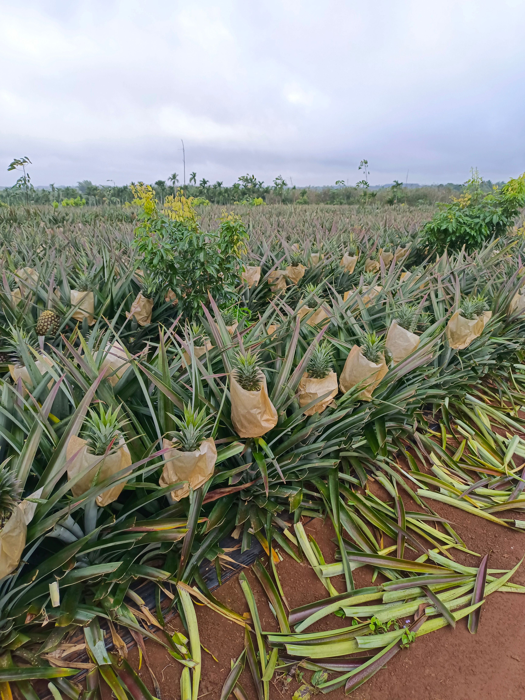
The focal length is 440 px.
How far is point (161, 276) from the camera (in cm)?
318.4
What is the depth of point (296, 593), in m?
1.854
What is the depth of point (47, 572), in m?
1.441
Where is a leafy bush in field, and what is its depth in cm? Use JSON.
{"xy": [189, 250], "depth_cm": 312.6}
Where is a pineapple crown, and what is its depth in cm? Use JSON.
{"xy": [101, 429], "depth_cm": 142.9}
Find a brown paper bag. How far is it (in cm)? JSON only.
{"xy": [95, 464], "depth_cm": 136.4}
